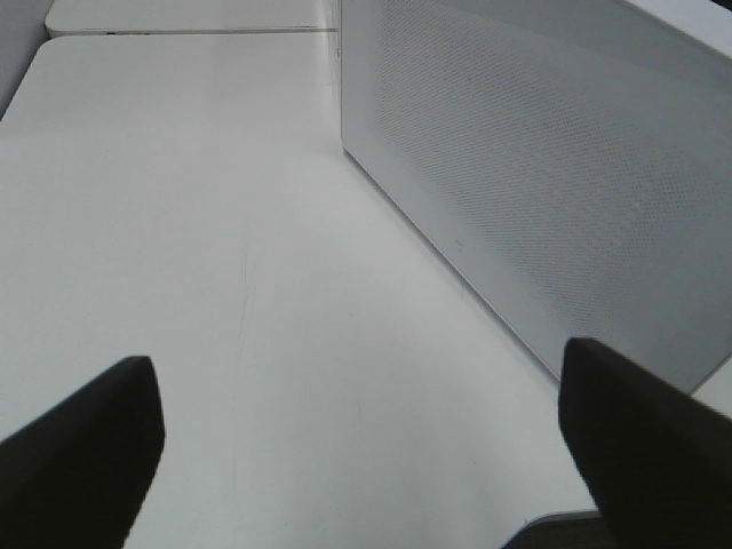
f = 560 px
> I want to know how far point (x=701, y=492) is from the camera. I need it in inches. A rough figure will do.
The estimated depth of point (x=701, y=492) from the camera is 3 inches.
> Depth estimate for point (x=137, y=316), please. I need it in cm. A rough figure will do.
The estimated depth of point (x=137, y=316) from the camera is 43 centimetres.
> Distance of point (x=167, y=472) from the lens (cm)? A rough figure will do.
The distance from the camera to point (x=167, y=472) is 36 centimetres.
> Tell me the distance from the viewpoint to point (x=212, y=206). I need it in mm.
The distance from the camera to point (x=212, y=206) is 513 millimetres.
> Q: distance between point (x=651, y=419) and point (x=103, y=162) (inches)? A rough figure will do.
Taking depth into account, point (x=651, y=419) and point (x=103, y=162) are 22 inches apart.
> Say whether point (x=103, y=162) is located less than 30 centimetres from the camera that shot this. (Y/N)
N
